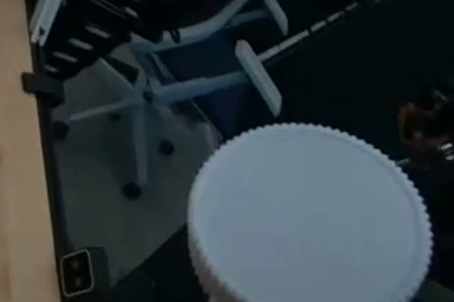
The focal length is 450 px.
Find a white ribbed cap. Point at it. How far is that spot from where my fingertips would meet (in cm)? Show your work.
Where the fingertips would meet: at (263, 233), depth ≈ 11.0 cm
White ribbed cap: at (309, 233), depth ≈ 7.4 cm
Ahead = object depth - fingertip depth = 7.4 - 11.0 = -3.6 cm
Right of the fingertips ≈ 0.4 cm
Down from the fingertips ≈ -0.6 cm
Total distance = sqrt(ahead^2 + right^2 + down^2) = sqrt((-3.6)^2 + 0.4^2 + (-0.6)^2) = 3.7 cm
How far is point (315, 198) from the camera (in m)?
0.077
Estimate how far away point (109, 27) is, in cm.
77.6
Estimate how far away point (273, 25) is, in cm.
188.2
